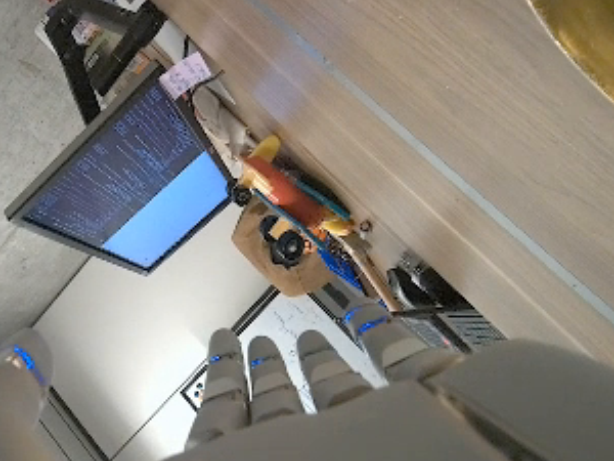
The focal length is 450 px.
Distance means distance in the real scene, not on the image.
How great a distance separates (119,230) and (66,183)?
262mm

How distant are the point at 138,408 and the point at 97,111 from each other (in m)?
1.825

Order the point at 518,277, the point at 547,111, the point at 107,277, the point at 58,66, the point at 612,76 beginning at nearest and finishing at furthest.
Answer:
the point at 612,76 → the point at 547,111 → the point at 518,277 → the point at 58,66 → the point at 107,277

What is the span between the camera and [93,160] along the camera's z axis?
778 mm

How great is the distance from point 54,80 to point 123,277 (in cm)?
125.6

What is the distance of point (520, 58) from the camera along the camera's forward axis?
0.284m

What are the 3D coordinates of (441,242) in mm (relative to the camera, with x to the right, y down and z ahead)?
(142, 18, 592)

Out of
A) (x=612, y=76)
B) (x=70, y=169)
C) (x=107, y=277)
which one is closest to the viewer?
(x=612, y=76)

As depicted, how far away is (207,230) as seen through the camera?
2.508m

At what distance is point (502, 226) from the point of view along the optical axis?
44.3 cm

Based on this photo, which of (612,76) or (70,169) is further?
(70,169)

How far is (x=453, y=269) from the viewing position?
0.631 metres

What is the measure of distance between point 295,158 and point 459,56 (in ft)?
2.348

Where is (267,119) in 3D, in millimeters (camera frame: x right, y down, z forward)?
(-84, -188, 904)

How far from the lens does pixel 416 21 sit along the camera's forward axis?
1.045 ft

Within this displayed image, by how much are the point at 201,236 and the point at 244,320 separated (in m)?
0.535

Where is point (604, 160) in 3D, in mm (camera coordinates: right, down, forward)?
(145, -29, 298)

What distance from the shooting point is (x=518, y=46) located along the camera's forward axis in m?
0.278

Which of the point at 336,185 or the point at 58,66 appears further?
the point at 58,66

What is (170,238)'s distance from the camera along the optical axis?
49.08 inches

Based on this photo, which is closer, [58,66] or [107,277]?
[58,66]

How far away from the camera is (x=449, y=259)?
61.1cm

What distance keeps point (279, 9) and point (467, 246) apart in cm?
28.7
